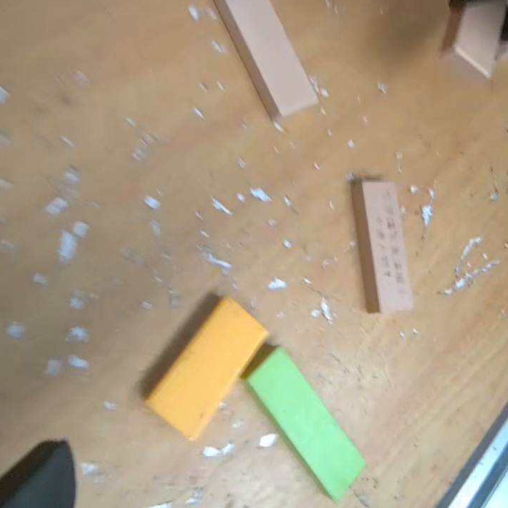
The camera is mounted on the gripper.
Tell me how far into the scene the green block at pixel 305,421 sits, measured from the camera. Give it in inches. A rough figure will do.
10 inches
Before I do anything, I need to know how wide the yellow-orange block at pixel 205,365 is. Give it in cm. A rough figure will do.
3 centimeters
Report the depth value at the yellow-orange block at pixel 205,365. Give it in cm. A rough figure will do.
23 centimeters
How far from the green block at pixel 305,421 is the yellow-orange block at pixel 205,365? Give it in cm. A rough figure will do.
6 centimeters
